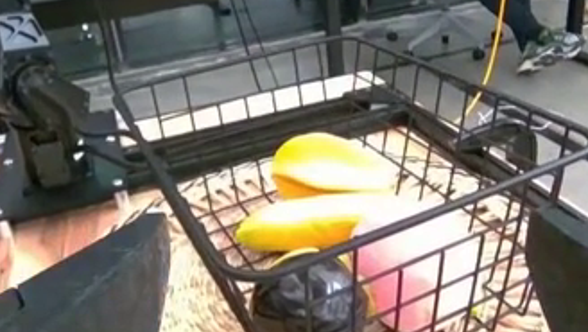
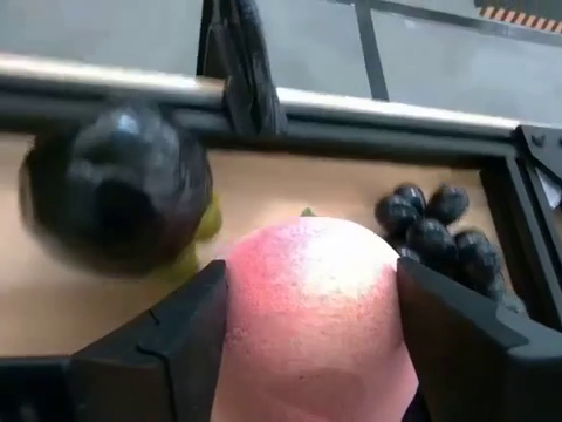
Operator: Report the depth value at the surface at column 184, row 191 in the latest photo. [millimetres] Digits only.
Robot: 125
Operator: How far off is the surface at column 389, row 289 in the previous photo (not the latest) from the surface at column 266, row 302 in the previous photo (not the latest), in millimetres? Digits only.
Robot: 67
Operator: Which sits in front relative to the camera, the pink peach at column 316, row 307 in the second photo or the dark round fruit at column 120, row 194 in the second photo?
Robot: pink peach
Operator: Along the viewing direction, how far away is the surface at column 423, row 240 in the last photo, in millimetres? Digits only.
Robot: 152
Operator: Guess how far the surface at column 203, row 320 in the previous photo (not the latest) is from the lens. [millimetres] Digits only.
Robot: 401
